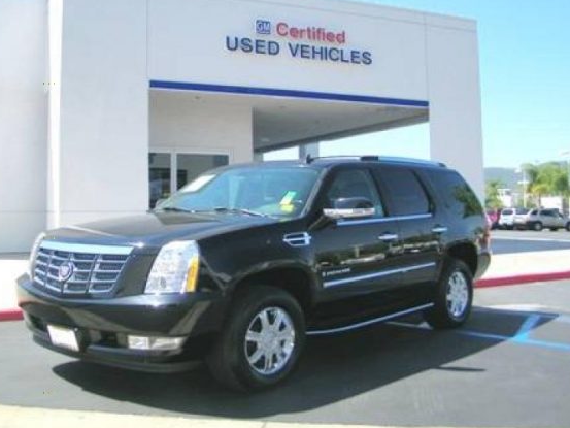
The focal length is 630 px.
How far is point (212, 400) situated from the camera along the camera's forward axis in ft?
15.7

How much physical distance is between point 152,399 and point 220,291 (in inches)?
41.4

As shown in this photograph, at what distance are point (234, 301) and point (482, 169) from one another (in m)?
15.3

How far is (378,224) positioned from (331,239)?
0.82 metres

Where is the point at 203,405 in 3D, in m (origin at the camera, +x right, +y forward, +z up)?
(-0.60, 4.68, -1.40)

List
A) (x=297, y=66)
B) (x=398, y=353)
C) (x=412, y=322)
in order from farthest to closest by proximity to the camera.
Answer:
(x=297, y=66), (x=412, y=322), (x=398, y=353)

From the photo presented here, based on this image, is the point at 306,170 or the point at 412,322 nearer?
the point at 306,170

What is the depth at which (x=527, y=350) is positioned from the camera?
6.63 meters

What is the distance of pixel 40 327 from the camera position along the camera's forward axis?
491 cm

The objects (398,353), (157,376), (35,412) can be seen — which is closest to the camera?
(35,412)

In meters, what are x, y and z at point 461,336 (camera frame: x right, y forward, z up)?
(1.95, 7.21, -1.35)

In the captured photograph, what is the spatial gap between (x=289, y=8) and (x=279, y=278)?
12591 millimetres

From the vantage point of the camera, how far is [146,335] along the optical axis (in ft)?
14.2

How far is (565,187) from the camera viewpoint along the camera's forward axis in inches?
2910

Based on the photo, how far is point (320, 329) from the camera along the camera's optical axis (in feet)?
18.0

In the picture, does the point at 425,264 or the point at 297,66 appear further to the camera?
the point at 297,66

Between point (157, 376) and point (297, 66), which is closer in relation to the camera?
point (157, 376)

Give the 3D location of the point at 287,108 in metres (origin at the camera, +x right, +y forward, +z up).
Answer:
(0.06, 18.72, 3.13)

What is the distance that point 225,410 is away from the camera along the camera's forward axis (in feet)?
15.0

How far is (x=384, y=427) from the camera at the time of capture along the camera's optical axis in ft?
14.3

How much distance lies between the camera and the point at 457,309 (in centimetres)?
746

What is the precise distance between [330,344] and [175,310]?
282 cm

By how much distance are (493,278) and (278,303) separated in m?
7.58
